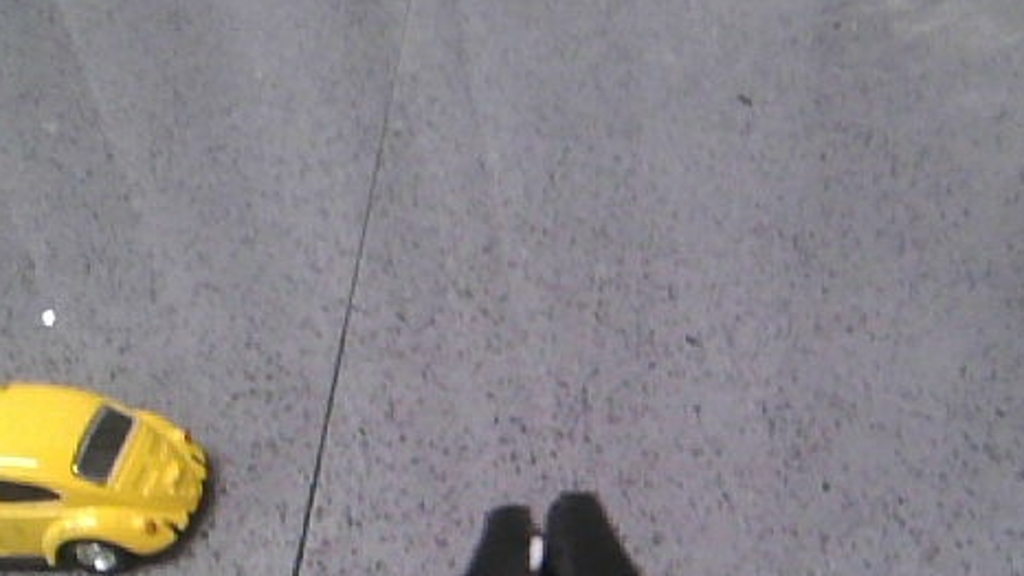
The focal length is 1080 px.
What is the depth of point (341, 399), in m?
0.360
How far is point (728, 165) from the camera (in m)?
0.464
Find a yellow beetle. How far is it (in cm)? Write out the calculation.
Location: (56, 475)
Endpoints: (22, 555), (25, 384)
Size in the image = √((25 − 22)² + (555 − 384)²) = 171 px
Real size ≈ 4.8 cm
Depth = focal length × real size ÷ size in the image = 1080 × 4.8 ÷ 171 = 30.3 cm
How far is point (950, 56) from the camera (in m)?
0.535
